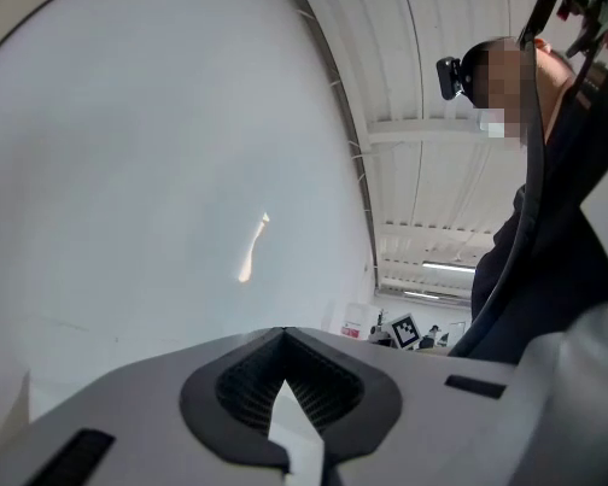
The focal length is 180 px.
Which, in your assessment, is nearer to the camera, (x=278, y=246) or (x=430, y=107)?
(x=278, y=246)

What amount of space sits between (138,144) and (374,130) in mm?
1823

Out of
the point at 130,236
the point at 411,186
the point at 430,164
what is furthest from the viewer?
the point at 411,186

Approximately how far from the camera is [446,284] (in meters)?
4.96

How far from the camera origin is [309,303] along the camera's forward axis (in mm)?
1191

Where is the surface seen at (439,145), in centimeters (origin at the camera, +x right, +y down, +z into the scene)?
(141.0, -98.2, 153.2)

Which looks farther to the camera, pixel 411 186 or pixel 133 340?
pixel 411 186

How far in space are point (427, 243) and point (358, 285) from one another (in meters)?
1.71

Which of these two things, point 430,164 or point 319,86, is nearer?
point 319,86

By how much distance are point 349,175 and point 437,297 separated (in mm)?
6188

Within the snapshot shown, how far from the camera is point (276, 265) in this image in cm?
80.3

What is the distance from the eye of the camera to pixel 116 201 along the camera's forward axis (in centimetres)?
25.3

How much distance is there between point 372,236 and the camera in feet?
11.41

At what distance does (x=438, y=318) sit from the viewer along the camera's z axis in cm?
538.4

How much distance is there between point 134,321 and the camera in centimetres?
29.6

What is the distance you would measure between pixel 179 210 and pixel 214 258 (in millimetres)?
178

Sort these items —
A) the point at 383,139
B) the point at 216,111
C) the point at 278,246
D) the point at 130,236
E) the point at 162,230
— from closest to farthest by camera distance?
the point at 130,236
the point at 162,230
the point at 216,111
the point at 278,246
the point at 383,139

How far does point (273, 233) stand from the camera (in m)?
0.76

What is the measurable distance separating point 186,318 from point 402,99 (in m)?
2.08

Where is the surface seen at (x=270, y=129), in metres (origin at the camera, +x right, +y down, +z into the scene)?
(-0.128, -0.467, 0.667)

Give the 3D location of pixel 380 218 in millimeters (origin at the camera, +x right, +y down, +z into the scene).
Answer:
(1332, -414, 3071)

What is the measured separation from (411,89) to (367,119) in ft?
1.67

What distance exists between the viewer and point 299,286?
3.387 ft
